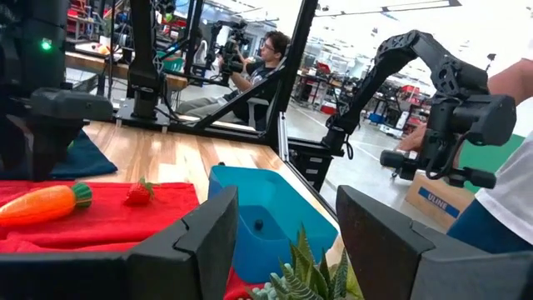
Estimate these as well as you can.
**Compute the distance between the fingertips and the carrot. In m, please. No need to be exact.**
Something like 0.33 metres.

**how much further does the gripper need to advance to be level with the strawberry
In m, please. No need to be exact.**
Roughly 0.25 metres ahead of the tips.

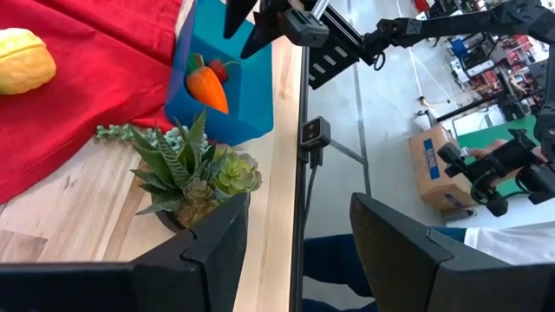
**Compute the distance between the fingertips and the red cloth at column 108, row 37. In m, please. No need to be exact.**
Something like 0.34 metres.

